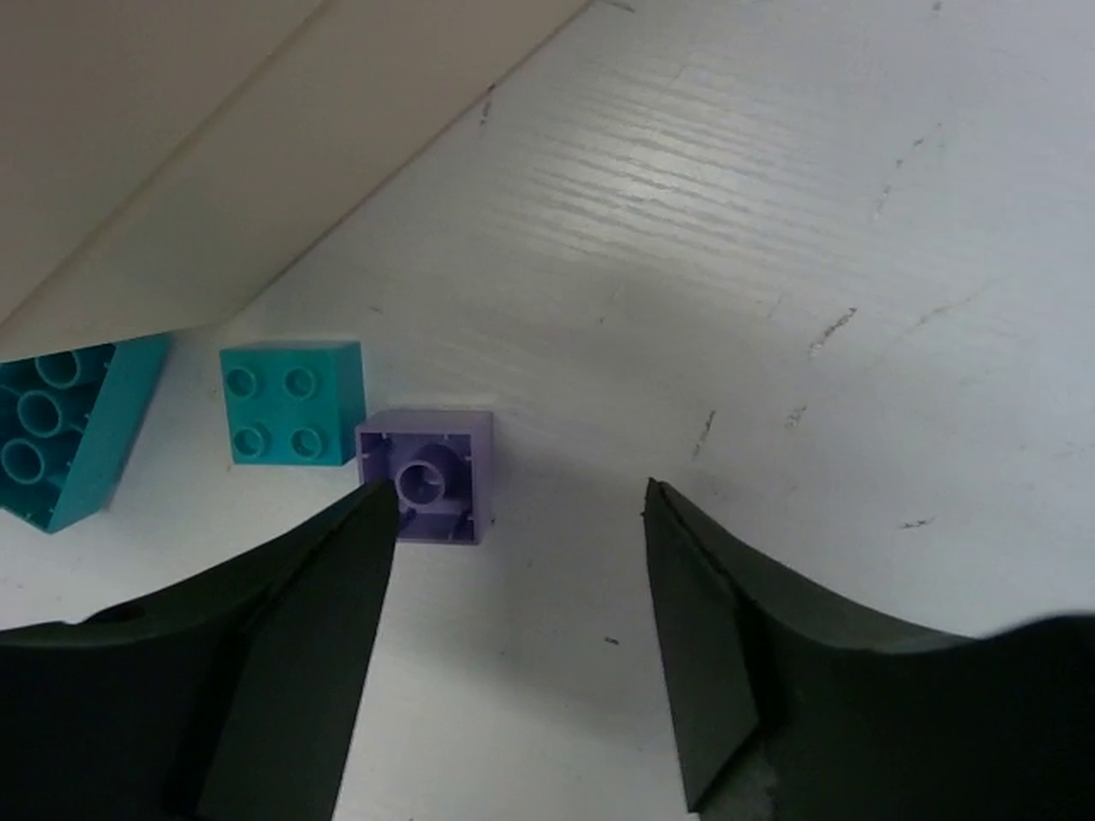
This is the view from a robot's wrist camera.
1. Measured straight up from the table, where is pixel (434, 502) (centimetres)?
It's 2.1 centimeters up.
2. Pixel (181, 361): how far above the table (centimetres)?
It's 0.0 centimeters up.
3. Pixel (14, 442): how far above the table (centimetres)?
It's 2.1 centimeters up.
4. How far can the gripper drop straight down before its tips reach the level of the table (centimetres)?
The drop is 4.2 centimeters.
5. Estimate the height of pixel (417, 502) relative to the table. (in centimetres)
It's 2.1 centimeters up.
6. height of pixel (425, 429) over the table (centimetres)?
Its height is 2.2 centimeters.
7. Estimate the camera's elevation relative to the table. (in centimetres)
The camera is at 18.2 centimeters.
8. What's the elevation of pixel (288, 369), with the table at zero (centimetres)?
Its height is 2.2 centimeters.
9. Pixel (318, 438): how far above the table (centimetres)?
It's 2.2 centimeters up.
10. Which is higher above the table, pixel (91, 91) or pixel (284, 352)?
Pixel (91, 91) is higher.
